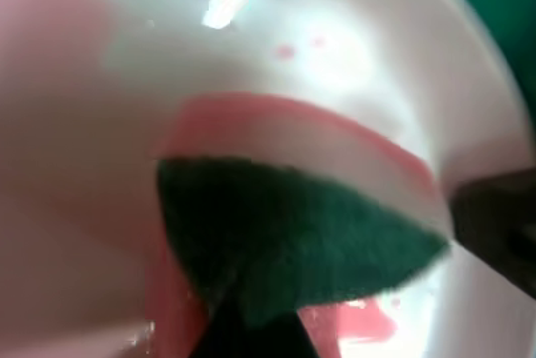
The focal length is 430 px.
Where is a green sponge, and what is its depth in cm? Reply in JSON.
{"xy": [285, 242], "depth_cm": 9.8}
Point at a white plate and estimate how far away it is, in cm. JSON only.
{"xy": [353, 36], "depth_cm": 9.5}
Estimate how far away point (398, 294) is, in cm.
11.2
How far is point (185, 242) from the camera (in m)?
0.098
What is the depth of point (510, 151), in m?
0.108
